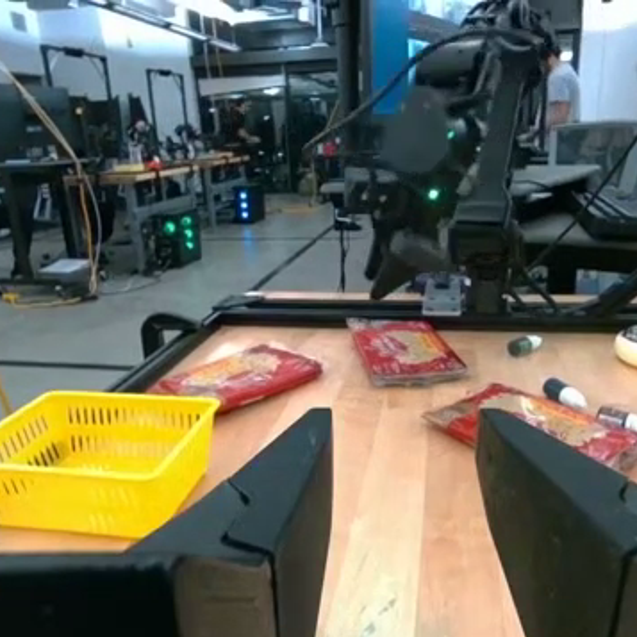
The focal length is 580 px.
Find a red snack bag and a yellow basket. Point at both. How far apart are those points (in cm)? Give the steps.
Red snack bag: at (409, 357), depth ≈ 63.1 cm
Yellow basket: at (52, 475), depth ≈ 35.9 cm
Gap across the image ≈ 25.8 cm
Depth gap = 63.1 - 35.9 = 27.2 cm
Total distance = √(gap across the image² + depth gap²) = √(25.8² + 27.2²) = 37.5 cm
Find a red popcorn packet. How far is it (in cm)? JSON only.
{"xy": [263, 372], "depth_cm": 58.6}
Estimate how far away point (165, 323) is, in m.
0.731
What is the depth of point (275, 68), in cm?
526.7
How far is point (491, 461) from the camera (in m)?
0.096
